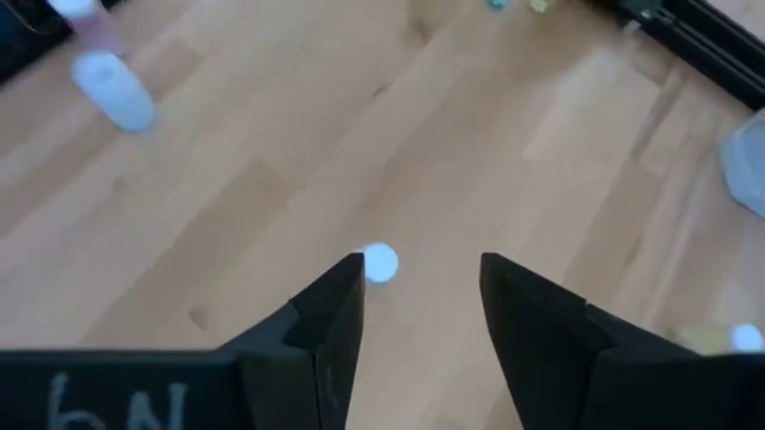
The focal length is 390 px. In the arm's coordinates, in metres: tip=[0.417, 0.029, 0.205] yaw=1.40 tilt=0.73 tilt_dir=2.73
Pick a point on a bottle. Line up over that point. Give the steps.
Bottle: pixel (110, 84)
Spot straight below the gripper: (336, 328)
Offset right in the picture ≈ -0.171 m
Offset up in the picture ≈ 0.157 m
Picture right, in the arm's axes = (cos(yaw), sin(yaw)) = (cos(1.40), sin(1.40)) = (0.170, 0.985)
Picture up, in the arm's axes = (-sin(yaw), cos(yaw)) = (-0.985, 0.170)
Move = offset right × picture right + offset up × picture up = -0.171 × (0.170, 0.985) + 0.157 × (-0.985, 0.170) = (-0.184, -0.142) m
New position = tip + move = (0.417, 0.029) + (-0.184, -0.142) = (0.233, -0.113) m
Distance to move = √((-0.184)² + (-0.142)²) = 0.232 m
Lined up before moving (within 0.02 m)? 0.232 ≥ 0.02, so no
